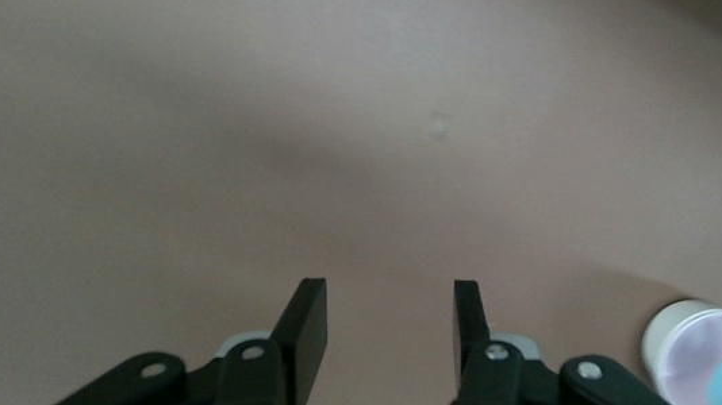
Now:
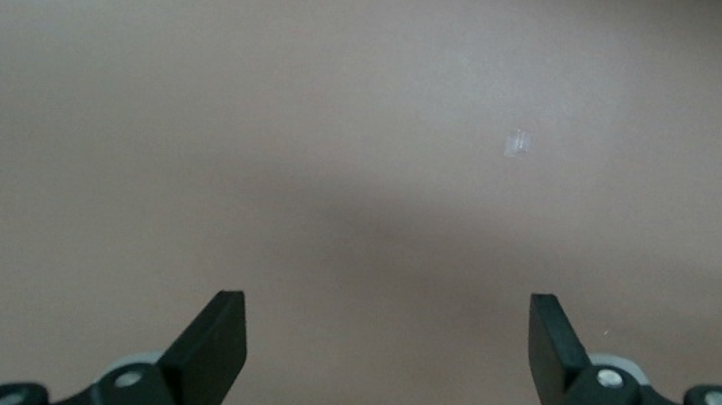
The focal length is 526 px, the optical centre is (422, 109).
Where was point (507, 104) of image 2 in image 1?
[434, 80]
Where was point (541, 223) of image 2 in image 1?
[447, 211]
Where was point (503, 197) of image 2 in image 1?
[413, 180]
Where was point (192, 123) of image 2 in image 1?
[36, 41]
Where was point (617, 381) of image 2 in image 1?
on the gripper
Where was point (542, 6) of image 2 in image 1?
out of view
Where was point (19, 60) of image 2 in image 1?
out of view
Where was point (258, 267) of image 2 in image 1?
[114, 228]
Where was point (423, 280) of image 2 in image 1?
[312, 258]
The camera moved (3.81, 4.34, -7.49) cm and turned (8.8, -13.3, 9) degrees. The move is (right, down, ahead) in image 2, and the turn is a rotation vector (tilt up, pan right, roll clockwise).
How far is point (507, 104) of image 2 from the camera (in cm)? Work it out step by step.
Same point in image 1: (434, 80)
Lens distortion: small
With the camera's turn undone = (434, 80) rotated by (-8.8, 13.3, -9) degrees = (561, 150)
Parallax in x = 561 - 507 = 54 px
Pixels from centre = 561 - 422 = 139 px
Depth = (focal length · move right - pixels from centre · move ahead) / parallax = (526 · 3.81 - 139 · (-7.49)) / 54 = (2004.06 - (-1041.11)) / 54 = 3045.17 / 54 = 56.4 cm
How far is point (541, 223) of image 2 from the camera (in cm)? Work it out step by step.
Same point in image 1: (447, 211)
Lens distortion: small
With the camera's turn undone = (447, 211) rotated by (-8.8, 13.3, -9) degrees = (601, 289)
Parallax in y = 289 - 223 = 66 px
Pixels from centre = 289 - 109 = 180 px
Depth = (focal length · move down - pixels from centre · move ahead) / parallax = (526 · 4.34 - 180 · (-7.49)) / 66 = (2282.84 - (-1348.2)) / 66 = 3631.04 / 66 = 55.0 cm
